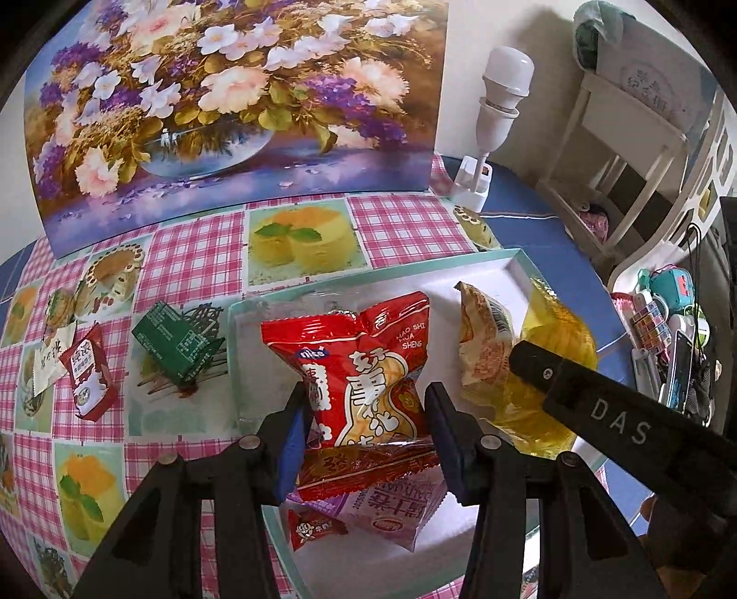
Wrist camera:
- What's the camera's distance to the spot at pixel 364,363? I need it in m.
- The camera is 0.103 metres from the spot at pixel 364,363.
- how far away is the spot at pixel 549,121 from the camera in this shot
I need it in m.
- Close to 0.360 metres.
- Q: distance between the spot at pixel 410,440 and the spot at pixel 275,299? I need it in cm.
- Around 14.2 centimetres, point to point.
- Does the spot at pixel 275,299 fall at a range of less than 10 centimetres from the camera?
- nope
